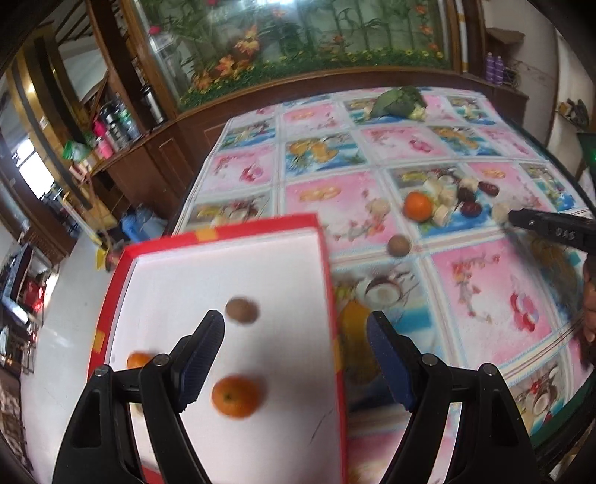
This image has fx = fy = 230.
between the spot at pixel (109, 202) and the spot at pixel (371, 66) which is further from camera
the spot at pixel (109, 202)
What depth does the camera see the spot at pixel (453, 85) at in cm?
86.2 cm
What's the distance between the spot at pixel (268, 249) and the spot at pixel (453, 85) in cm?
155.2 cm
Estimate how far from the lens the spot at pixel (365, 282) is. (Unit: cm)
20.3 cm
